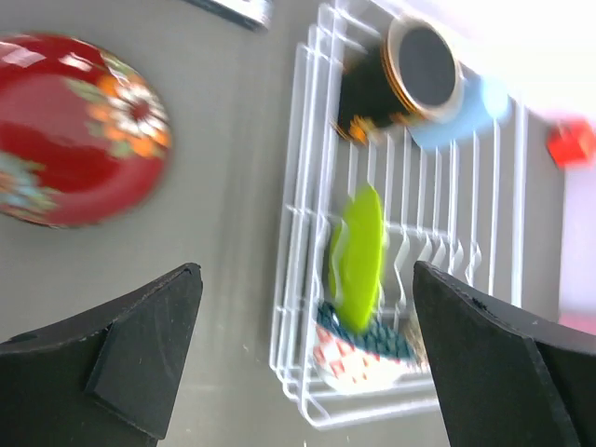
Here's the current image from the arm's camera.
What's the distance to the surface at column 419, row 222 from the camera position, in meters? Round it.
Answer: 0.52 meters.
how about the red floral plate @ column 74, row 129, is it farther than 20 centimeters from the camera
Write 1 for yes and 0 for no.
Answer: 1
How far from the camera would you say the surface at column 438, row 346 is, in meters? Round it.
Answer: 0.12 meters.
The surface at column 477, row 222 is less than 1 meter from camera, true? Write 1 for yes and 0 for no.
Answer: 1
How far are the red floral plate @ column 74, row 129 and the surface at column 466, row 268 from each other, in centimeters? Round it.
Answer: 55 centimeters.
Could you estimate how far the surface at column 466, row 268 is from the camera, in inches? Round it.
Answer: 22 inches.
